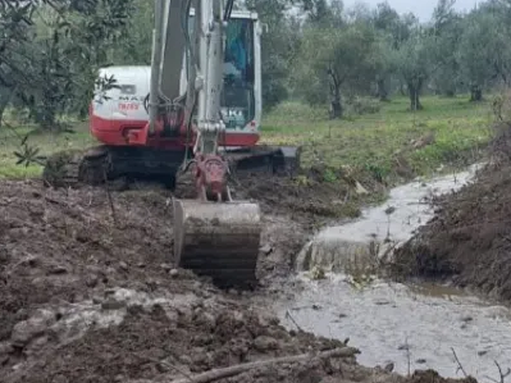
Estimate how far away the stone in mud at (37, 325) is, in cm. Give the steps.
Edge pixels: (11, 341), (56, 311)
True size: about 38.7 cm
Apparent size = sqrt((56 - 11)^2 + (341 - 311)^2) = 54 px
Focal length: about 940 px
Depth = focal length * true size / apparent size = 940 * 38.7 / 54 = 673.7 cm
